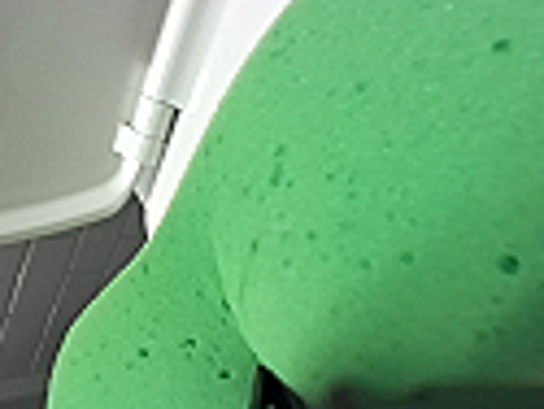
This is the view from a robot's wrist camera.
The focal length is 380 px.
The point at (x=80, y=250) appears at a camera distance of 622 mm.
The depth at the point at (x=36, y=376) is 691 mm.
Seen from the camera, the point at (x=128, y=241) lies at a depth of 690 mm.
